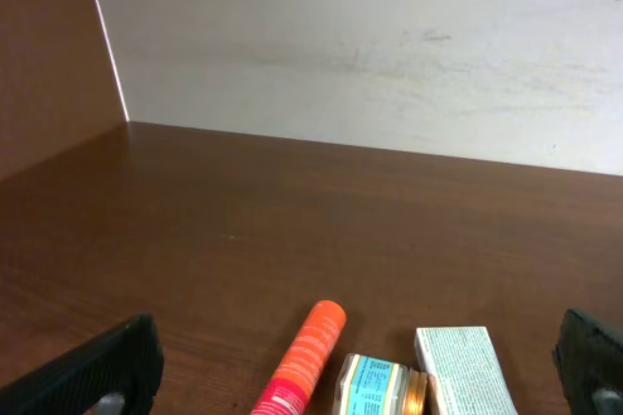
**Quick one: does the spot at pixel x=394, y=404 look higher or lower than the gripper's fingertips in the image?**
In the image, the spot at pixel x=394, y=404 appears lower than the gripper's fingertips.

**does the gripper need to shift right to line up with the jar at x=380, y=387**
Yes

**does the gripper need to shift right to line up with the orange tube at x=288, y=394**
No

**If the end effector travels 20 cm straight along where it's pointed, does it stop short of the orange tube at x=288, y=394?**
No

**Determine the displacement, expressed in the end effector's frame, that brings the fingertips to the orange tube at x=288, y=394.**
Shift 44 mm to the left, 142 mm down and 92 mm forward.

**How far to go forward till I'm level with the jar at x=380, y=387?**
Around 92 mm to go.

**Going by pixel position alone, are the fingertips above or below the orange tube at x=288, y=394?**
In the picture, the fingertips are above the orange tube at x=288, y=394.

